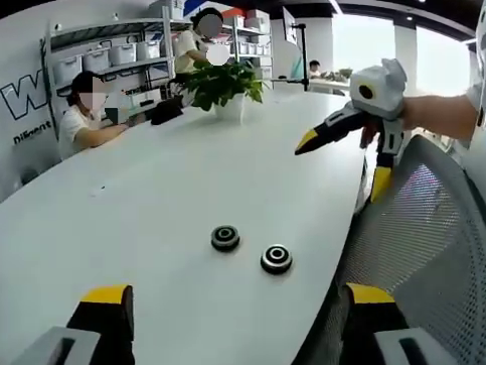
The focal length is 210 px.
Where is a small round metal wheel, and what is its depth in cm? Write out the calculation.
Position in the image: (277, 257)
Edges: (265, 249), (287, 271)
Size in pixels = sqrt((287 - 265)**2 + (271 - 249)**2) = 31 px
Actual size ~ 4.2 cm
Distance = focal length * actual size / size in pixels = 210 * 4.2 / 31 = 28.5 cm
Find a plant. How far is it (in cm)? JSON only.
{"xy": [214, 84], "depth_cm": 81.1}
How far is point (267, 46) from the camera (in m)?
3.893
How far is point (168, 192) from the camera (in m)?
0.467
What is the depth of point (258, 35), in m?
3.748
